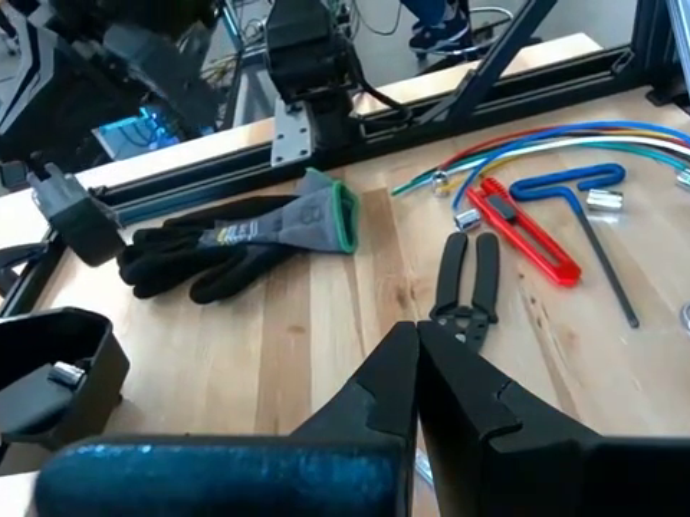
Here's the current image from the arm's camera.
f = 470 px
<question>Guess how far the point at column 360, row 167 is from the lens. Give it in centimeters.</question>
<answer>54.2 centimeters</answer>
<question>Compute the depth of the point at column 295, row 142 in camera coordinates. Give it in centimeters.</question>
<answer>57.4 centimeters</answer>
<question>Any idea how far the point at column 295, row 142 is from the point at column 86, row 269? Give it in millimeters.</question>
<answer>281 millimeters</answer>
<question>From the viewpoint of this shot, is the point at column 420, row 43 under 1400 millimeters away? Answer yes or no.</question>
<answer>no</answer>
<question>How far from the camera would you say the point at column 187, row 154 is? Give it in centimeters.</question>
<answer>68.5 centimeters</answer>
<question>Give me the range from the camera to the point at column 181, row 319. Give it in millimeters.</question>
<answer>445 millimeters</answer>
